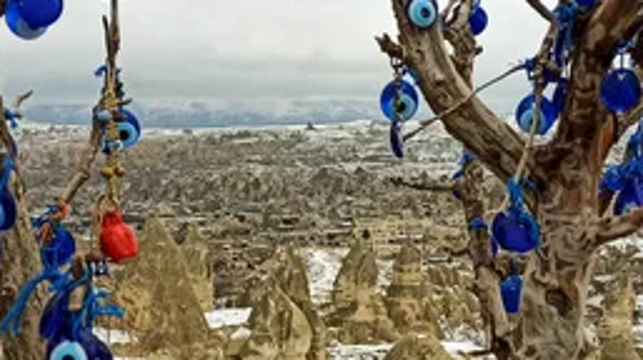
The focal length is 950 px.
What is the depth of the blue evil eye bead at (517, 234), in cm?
200.0
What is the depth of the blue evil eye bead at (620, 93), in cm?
185.7
